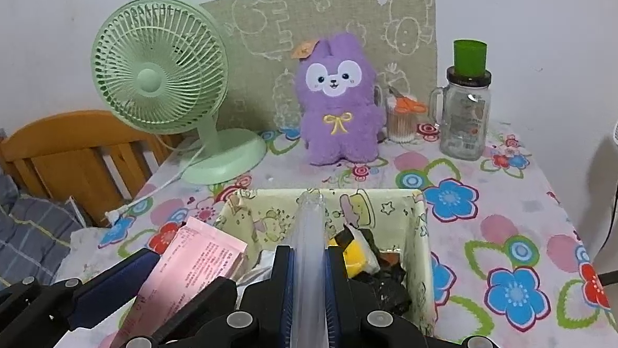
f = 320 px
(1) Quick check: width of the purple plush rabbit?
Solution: 119 mm
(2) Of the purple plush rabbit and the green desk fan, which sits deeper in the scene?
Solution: the purple plush rabbit
